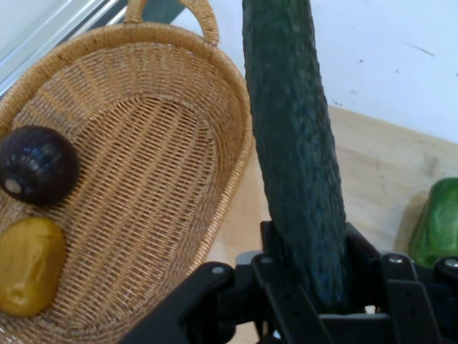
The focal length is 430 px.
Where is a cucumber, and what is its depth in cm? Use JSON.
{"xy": [291, 123], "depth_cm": 15.5}
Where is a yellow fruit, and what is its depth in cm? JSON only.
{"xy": [32, 243], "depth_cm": 39.7}
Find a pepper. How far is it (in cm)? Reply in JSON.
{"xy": [434, 236], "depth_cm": 34.2}
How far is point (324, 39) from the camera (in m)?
0.531
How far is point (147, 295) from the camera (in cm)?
41.1
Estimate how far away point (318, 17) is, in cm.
54.6
